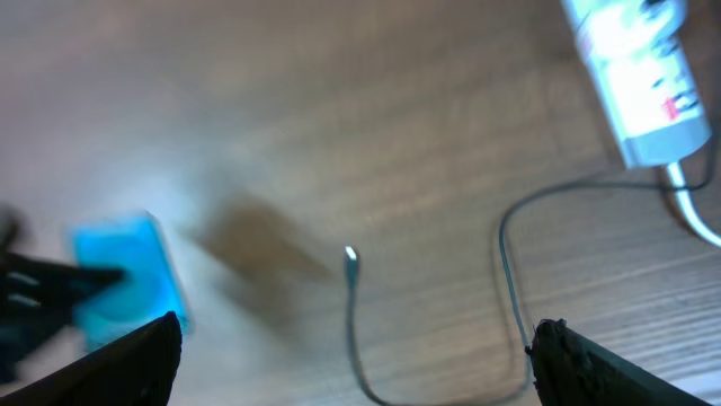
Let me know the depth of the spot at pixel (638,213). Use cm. It's about 34.8 centimetres away.
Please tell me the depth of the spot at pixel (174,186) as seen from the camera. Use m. 0.438 metres, roughly.
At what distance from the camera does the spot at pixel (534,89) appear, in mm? Around 369 millimetres.
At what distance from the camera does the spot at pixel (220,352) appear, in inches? About 16.5 inches.
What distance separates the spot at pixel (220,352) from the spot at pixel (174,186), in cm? Roughly 20.3 centimetres in a straight line.
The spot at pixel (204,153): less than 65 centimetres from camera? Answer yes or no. Yes
